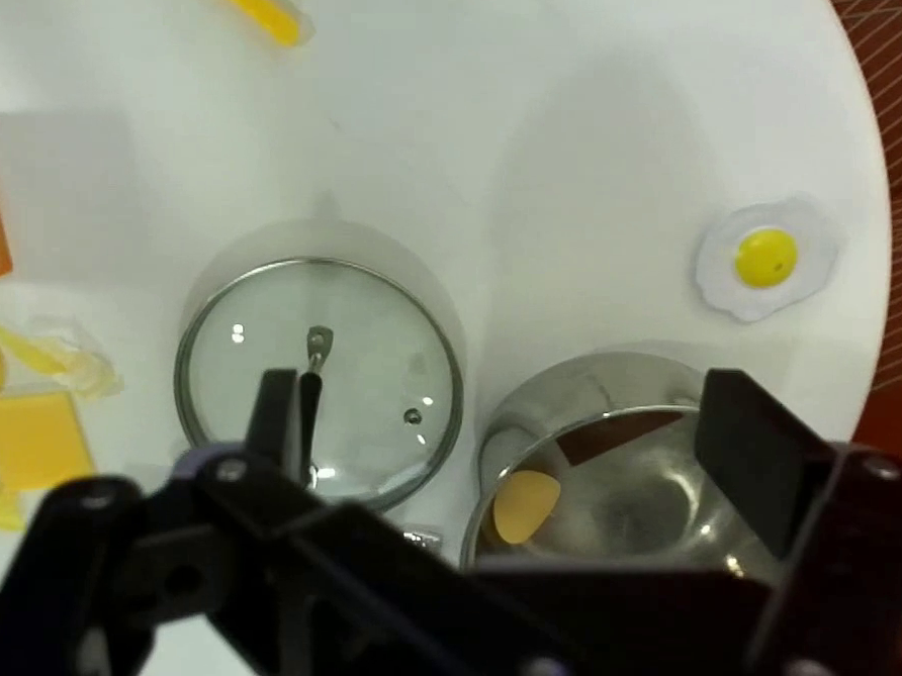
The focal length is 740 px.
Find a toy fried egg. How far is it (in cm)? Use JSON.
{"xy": [767, 258], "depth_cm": 38.8}
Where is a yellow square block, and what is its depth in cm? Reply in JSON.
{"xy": [29, 424], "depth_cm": 47.0}
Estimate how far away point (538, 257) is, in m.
0.405
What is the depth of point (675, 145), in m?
0.382
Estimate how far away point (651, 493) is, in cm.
44.3
